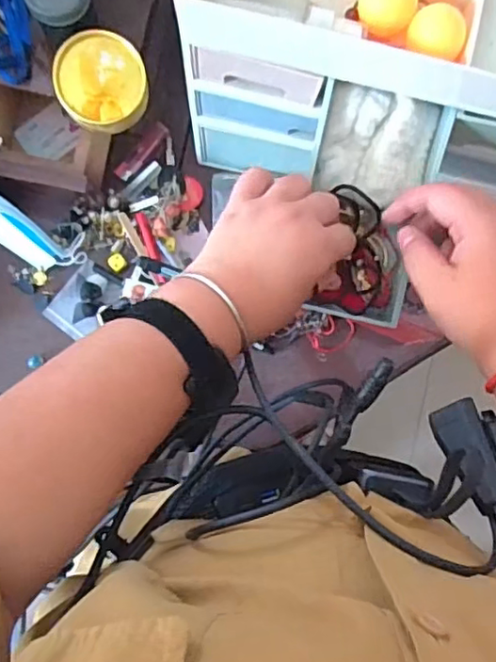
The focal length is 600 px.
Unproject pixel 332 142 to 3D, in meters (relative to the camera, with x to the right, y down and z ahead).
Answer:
(0.066, -0.146, 0.477)

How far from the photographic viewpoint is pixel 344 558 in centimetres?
29.5

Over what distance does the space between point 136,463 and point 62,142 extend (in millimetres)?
477

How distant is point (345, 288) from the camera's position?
19.82 inches

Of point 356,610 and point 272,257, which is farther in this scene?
point 272,257

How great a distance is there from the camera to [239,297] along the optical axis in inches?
15.56

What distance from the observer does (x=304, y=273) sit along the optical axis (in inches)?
16.05

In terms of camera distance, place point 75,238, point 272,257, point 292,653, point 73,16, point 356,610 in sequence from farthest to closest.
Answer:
point 75,238 > point 73,16 > point 272,257 > point 356,610 > point 292,653

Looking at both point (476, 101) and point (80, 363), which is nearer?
point (80, 363)

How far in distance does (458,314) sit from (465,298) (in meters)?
0.010

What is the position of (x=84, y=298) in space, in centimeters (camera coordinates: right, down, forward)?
(-18.2, -3.5, 67.5)

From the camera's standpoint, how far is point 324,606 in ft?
0.663

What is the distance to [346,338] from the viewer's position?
27.27 inches

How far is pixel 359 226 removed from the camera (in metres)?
0.499

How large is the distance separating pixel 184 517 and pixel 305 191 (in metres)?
0.243

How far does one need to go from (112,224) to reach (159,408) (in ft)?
1.262

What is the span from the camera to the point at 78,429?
31.3 cm

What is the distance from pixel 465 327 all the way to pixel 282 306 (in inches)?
4.65

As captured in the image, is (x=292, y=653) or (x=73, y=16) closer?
(x=292, y=653)

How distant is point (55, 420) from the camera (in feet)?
1.007

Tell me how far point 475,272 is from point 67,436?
0.828ft

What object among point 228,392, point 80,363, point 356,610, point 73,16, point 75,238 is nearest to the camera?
point 356,610

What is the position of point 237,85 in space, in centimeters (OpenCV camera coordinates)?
(-0.8, -19.7, 49.9)
